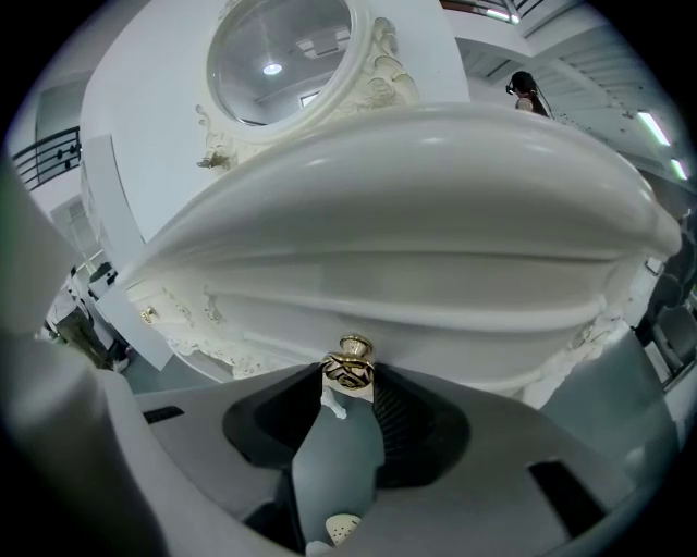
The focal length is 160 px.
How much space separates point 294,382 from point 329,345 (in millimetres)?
43

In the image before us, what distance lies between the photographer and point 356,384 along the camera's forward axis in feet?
0.292

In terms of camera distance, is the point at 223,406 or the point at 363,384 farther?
the point at 363,384

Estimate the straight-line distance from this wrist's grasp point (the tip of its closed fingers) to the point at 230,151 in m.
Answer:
0.630

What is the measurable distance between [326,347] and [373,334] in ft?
0.121

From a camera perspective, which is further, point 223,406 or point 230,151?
point 230,151

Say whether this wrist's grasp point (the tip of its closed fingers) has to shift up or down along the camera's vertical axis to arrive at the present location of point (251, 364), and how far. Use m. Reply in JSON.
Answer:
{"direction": "down", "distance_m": 0.057}

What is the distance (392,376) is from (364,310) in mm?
39

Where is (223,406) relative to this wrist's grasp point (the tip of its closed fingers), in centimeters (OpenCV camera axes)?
(-3.9, -0.8, -6.4)

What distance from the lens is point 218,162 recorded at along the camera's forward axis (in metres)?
0.326

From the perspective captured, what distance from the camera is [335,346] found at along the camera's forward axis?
10.9 cm

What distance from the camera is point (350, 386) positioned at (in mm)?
91

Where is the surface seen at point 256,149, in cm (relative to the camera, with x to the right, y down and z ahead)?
(-26.3, -38.8, 35.1)

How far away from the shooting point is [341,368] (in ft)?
0.294

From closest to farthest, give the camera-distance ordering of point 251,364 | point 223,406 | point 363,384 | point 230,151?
point 223,406, point 363,384, point 251,364, point 230,151

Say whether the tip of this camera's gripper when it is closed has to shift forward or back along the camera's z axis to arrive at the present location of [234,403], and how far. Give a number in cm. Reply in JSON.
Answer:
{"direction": "back", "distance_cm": 6.0}

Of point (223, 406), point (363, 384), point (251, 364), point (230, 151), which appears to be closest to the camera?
point (223, 406)

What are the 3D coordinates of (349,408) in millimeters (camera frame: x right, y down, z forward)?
(3, 506, 573)

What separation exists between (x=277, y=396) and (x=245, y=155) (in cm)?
59.7

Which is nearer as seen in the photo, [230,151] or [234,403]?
[234,403]

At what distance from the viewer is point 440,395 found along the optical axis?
55mm

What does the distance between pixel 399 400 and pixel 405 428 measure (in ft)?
0.048

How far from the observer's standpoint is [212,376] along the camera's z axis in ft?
1.565

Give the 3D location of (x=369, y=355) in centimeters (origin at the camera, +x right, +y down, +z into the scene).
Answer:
(1.3, 4.4, 9.7)

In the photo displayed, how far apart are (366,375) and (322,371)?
2.6 cm

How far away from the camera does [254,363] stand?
186 mm

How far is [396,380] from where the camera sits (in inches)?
2.88
